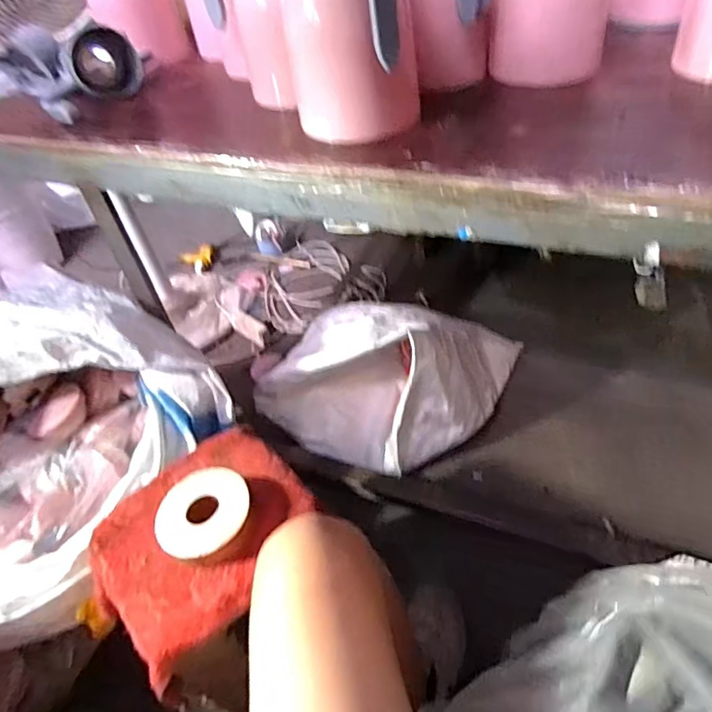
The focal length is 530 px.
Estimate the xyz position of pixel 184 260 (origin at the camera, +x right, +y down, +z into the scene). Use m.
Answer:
(-0.557, -0.317, 1.767)

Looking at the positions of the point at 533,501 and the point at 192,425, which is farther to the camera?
the point at 533,501

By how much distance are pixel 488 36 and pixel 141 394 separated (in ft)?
2.31

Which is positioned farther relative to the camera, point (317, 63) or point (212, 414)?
point (212, 414)

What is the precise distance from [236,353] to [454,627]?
86.5 centimetres

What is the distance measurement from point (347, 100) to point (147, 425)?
0.55 m

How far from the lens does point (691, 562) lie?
1.751 ft

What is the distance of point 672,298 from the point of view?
129.0cm

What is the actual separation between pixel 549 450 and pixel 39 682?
2.990 ft

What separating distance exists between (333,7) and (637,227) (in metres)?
0.36

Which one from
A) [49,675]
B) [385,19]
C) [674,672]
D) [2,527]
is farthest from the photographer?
[49,675]

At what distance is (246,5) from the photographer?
62.5 centimetres

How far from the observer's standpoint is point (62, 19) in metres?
0.92

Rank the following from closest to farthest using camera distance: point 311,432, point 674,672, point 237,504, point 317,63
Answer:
point 674,672
point 317,63
point 237,504
point 311,432

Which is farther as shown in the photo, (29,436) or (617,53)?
(29,436)

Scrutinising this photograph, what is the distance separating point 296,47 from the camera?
544 millimetres

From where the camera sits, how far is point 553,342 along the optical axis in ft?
4.73

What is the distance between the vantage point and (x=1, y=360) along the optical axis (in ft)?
2.46

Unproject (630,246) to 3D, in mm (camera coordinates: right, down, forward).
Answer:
(237, -94, 432)

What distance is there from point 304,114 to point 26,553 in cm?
65.2

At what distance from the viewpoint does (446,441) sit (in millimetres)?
1038

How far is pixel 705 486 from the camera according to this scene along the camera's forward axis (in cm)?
96.2

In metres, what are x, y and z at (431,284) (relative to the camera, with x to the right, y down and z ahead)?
(0.230, -0.214, 1.546)
